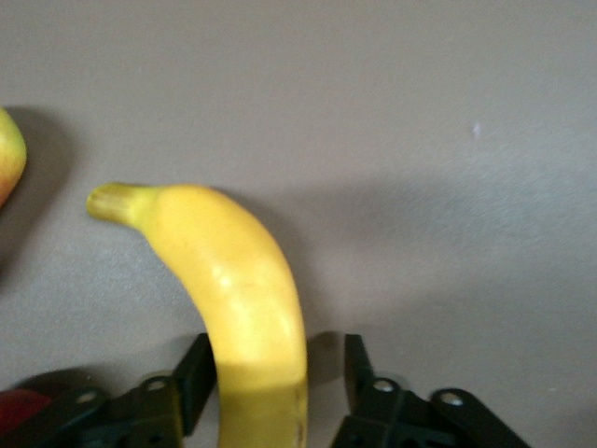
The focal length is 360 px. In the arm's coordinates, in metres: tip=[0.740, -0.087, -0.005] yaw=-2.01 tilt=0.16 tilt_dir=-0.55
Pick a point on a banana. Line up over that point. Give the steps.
Banana: pixel (229, 263)
Going straight down, the gripper lands at: (278, 364)
Gap right in the picture ≈ -0.015 m
Gap up in the picture ≈ 0.047 m
Picture right, in the arm's axes = (cos(yaw), sin(yaw)) = (cos(-2.01), sin(-2.01)) = (-0.425, -0.905)
Picture up, in the arm's axes = (-sin(yaw), cos(yaw)) = (0.905, -0.425)
Move = gap right × picture right + gap up × picture up = -0.015 × (-0.425, -0.905) + 0.047 × (0.905, -0.425) = (0.049, -0.006) m
New position = tip + move = (0.740, -0.087) + (0.049, -0.006) = (0.789, -0.093) m
Distance to move = √(0.049² + (-0.006)²) = 0.049 m
Already lined up (within 0.02 m)? 0.049 ≥ 0.02, so no
